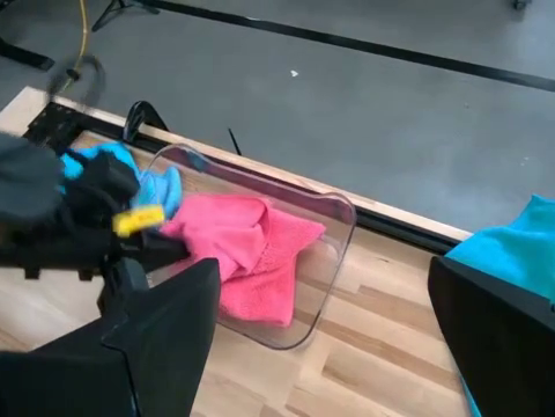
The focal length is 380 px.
| forward TCP travel left to the pink towel at (x=234, y=229) | 12.0 inches |
| the teal towel at (x=539, y=254) distance from fingertips | 15.8 inches |
| L/R of the pink towel at (x=234, y=229) w.r.t. gripper | left |
